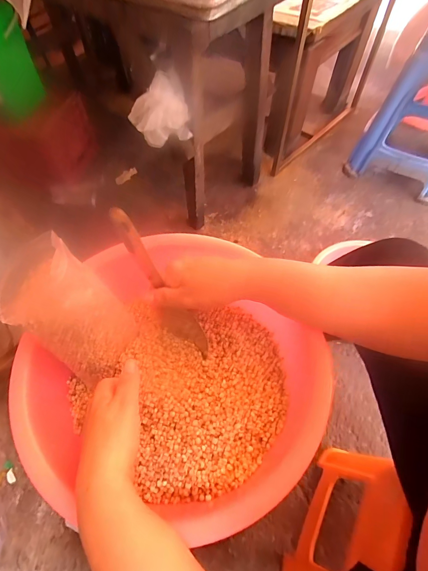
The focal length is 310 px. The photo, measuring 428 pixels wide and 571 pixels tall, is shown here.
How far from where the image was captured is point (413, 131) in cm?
144.5

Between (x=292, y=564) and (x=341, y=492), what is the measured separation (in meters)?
0.199

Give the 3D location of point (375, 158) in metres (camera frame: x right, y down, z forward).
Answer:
(0.560, -0.444, 1.188)

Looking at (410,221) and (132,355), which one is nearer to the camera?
(132,355)

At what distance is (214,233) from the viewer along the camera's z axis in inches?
44.62

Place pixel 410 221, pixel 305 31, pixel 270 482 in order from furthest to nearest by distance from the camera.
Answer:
pixel 410 221 > pixel 305 31 > pixel 270 482

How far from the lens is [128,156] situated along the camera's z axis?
1251mm

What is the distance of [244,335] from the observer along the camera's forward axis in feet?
1.319

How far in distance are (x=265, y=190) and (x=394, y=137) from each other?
2.543 feet

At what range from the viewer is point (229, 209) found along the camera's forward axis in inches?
46.13

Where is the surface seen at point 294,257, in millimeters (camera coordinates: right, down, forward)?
(263, -92, 1094)

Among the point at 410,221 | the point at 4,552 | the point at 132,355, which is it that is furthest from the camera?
the point at 410,221

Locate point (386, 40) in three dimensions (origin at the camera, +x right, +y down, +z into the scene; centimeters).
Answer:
(103.6, -149.5, 210.0)

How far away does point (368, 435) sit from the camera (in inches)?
29.53

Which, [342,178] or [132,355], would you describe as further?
[342,178]

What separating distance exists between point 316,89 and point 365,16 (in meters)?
0.861

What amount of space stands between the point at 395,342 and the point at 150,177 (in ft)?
3.696

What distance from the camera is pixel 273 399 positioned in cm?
35.0

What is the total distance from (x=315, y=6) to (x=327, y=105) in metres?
0.466

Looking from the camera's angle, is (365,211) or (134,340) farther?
(365,211)

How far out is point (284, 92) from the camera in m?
1.171

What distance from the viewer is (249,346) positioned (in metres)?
0.387

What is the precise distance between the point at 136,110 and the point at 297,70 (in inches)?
24.85
